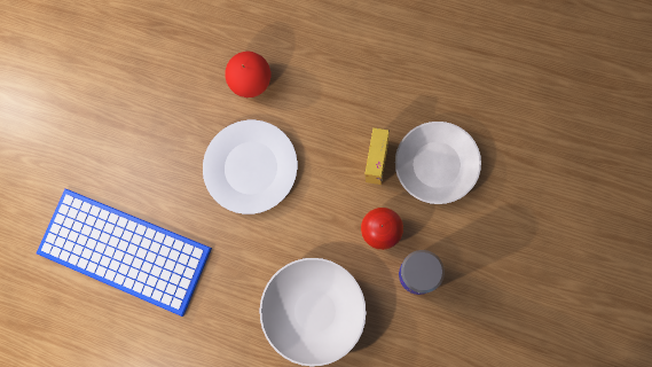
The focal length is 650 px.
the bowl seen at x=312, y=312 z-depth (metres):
1.123
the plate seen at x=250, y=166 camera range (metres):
1.180
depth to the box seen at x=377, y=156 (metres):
1.092
